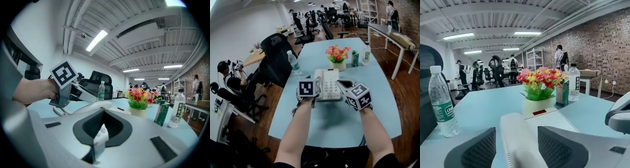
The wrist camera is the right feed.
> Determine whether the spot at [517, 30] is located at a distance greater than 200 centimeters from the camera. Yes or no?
yes
